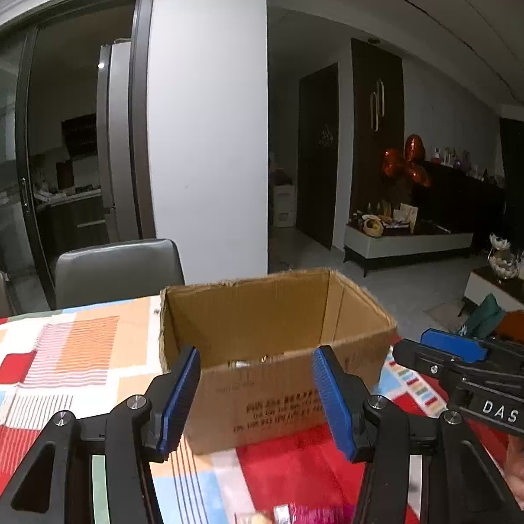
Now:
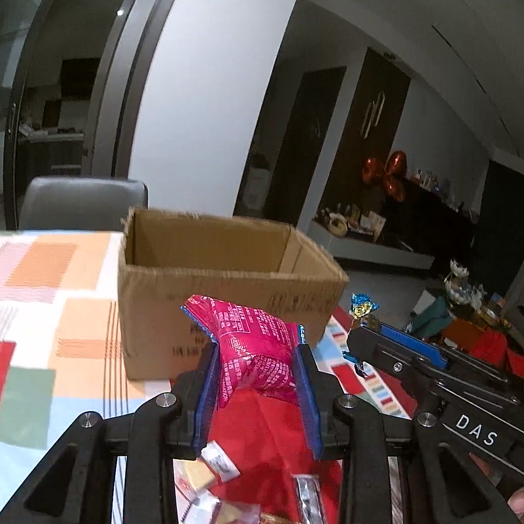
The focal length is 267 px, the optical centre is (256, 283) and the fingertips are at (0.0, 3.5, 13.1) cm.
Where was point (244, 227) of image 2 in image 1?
[282, 281]
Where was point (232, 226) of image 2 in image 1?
[269, 283]
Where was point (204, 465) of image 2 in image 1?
out of view
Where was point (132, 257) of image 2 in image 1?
[175, 338]
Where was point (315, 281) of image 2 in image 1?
[364, 338]
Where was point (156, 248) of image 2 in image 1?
[198, 321]
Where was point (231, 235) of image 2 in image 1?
[271, 292]
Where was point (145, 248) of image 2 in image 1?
[186, 326]
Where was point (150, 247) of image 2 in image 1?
[191, 323]
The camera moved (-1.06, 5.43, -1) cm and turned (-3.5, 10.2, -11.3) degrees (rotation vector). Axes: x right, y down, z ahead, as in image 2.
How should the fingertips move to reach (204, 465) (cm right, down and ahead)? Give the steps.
Match in image 1: out of view, so can't triangulate
Depth by eye ~ 20.3 cm
Right of the camera ~ -4.8 cm
Down from the camera ~ 16.9 cm
Offset = (right, down, depth) - fingertips = (-4.8, 16.9, 20.3) - (0.0, 3.5, 13.1) = (-4.8, 13.4, 7.2) cm
If I closed now, would that point be between the fingertips? no
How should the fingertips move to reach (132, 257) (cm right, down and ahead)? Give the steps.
Match in image 1: (175, 338)
Lens distortion: too large to triangulate
Depth by eye ~ 32.8 cm
Right of the camera ~ -16.5 cm
Down from the camera ~ -3.5 cm
Offset = (right, down, depth) - fingertips = (-16.5, -3.5, 32.8) - (0.0, 3.5, 13.1) = (-16.5, -7.0, 19.7) cm
If I closed now, would that point be between the fingertips? no
